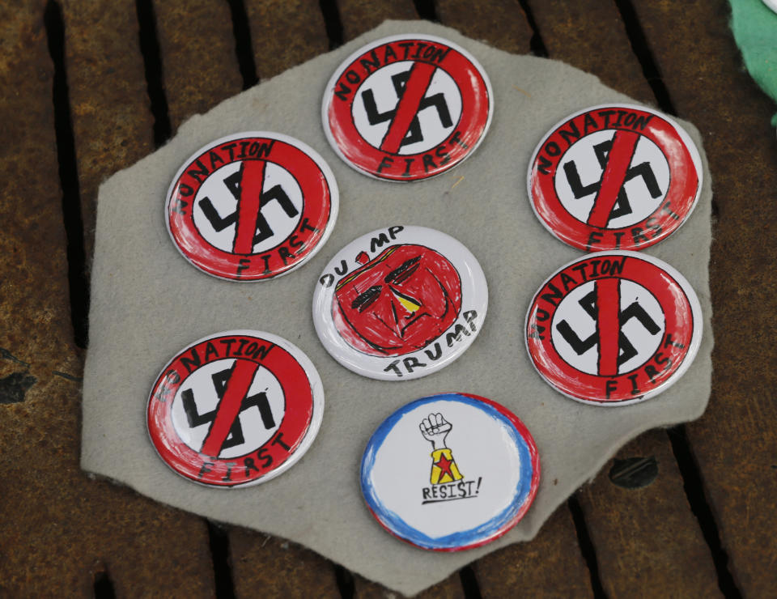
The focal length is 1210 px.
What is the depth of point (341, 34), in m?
0.446
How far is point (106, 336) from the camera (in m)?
0.418
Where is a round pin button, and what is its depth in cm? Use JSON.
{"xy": [450, 471], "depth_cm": 38.6}
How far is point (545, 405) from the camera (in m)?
0.397
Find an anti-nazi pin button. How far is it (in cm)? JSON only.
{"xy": [614, 329], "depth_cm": 39.2}
